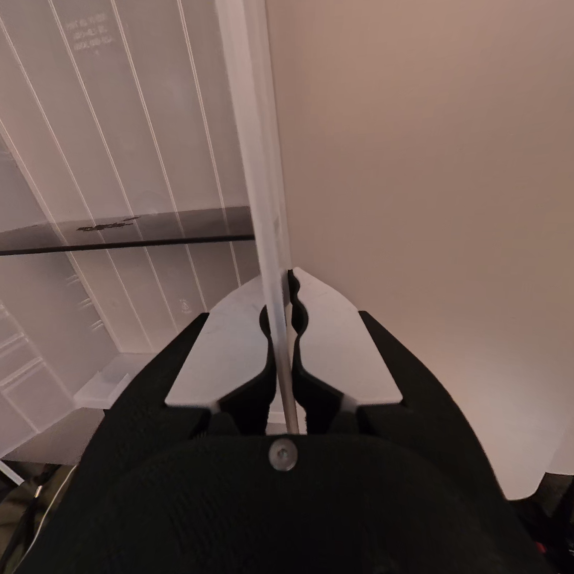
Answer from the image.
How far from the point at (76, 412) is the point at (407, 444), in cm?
42 cm
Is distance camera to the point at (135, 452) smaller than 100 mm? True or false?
True
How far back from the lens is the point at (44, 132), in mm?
154 mm
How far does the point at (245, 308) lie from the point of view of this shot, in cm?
10 cm
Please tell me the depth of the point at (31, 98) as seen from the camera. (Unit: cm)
15 cm
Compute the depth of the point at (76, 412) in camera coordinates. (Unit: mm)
313 mm
